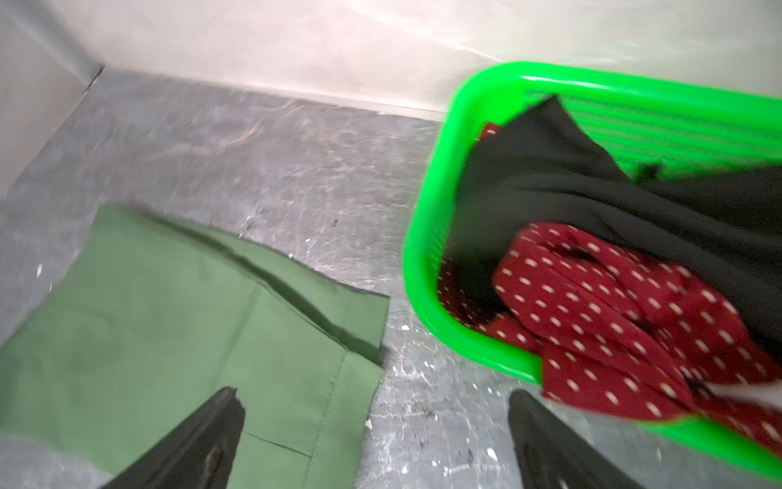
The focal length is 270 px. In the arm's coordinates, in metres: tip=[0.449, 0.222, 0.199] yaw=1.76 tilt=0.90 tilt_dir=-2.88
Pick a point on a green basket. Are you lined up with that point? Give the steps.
Green basket: pixel (699, 129)
Where the gripper would land, going straight down: (394, 387)
Offset right in the picture ≈ 0.278 m
Offset up in the picture ≈ 0.198 m
Picture right, in the arm's axes = (cos(yaw), sin(yaw)) = (cos(1.76), sin(1.76)) = (-0.188, 0.982)
Picture up, in the arm's axes = (-sin(yaw), cos(yaw)) = (-0.982, -0.188)
Move = offset right × picture right + offset up × picture up = 0.278 × (-0.188, 0.982) + 0.198 × (-0.982, -0.188) = (-0.247, 0.236) m
Target = tip + move = (0.449, 0.222) + (-0.247, 0.236) = (0.202, 0.458) m
Length of the move = √((-0.247)² + 0.236²) = 0.342 m
Lined up (within 0.02 m)? 0.342 ≥ 0.02, so no
